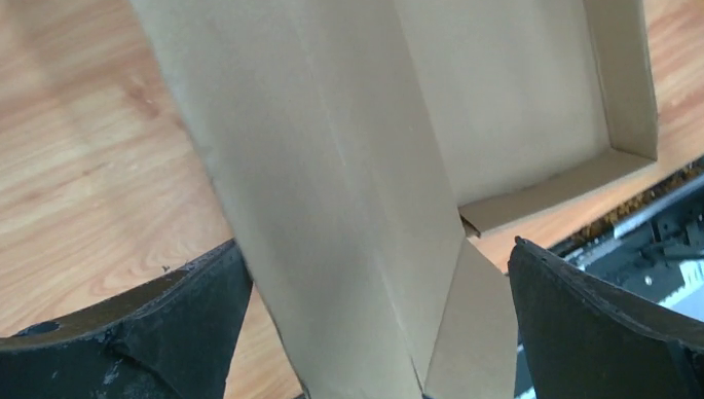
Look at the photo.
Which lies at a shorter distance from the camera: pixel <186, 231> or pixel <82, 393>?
It's pixel <82, 393>.
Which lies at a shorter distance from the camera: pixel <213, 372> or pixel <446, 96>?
It's pixel <213, 372>.
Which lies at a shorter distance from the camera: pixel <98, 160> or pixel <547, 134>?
It's pixel <98, 160>.
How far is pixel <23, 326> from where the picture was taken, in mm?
About 349 mm from the camera.
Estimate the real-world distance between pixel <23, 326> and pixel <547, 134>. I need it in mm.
I get 463 mm.
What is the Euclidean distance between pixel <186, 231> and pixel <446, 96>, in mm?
Roughly 243 mm.
